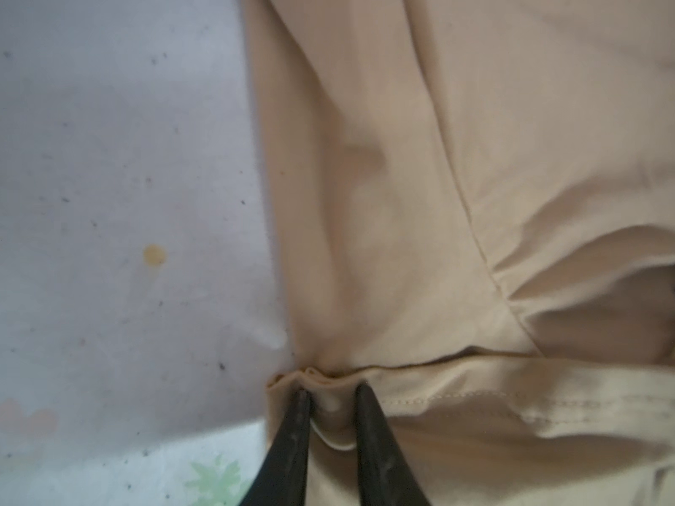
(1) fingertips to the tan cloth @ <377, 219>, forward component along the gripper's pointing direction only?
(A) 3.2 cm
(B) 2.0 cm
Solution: (B) 2.0 cm
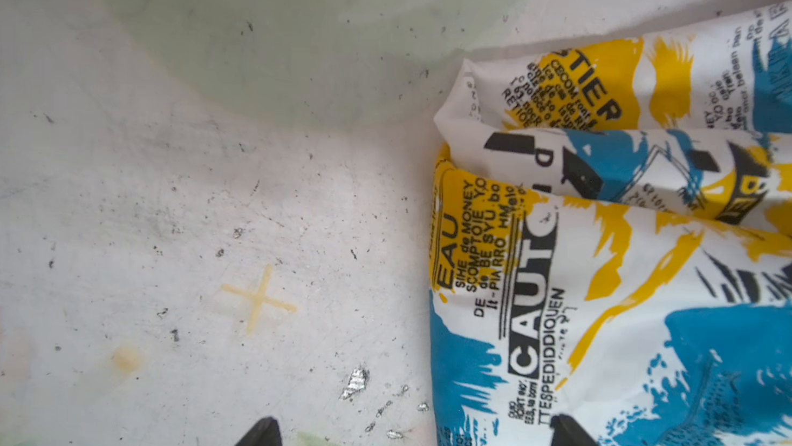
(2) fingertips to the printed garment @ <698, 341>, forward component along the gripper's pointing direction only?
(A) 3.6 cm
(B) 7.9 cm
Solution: (A) 3.6 cm
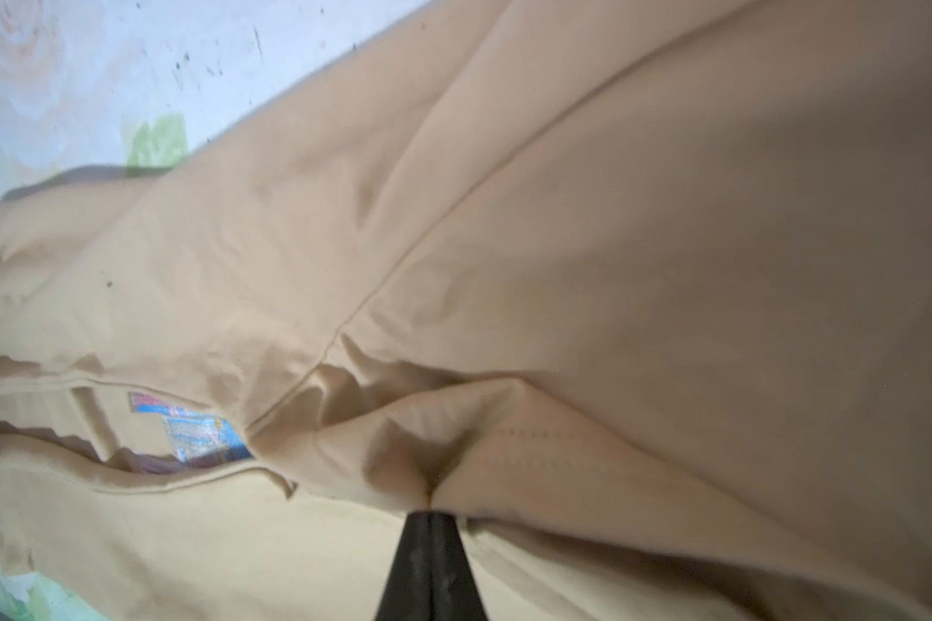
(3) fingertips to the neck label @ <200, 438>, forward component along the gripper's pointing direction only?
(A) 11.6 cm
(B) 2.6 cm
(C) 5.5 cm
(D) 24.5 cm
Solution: (C) 5.5 cm
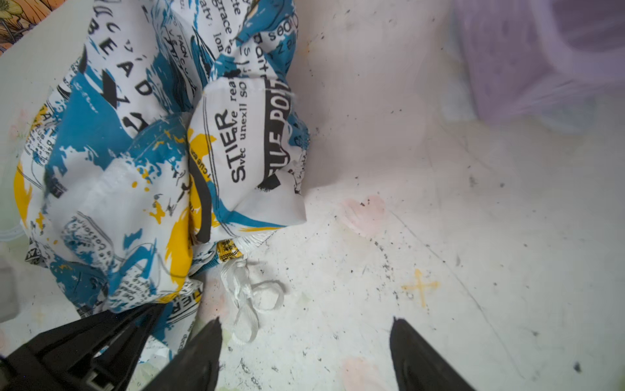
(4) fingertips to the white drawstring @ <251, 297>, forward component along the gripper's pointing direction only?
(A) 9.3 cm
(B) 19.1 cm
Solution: (A) 9.3 cm
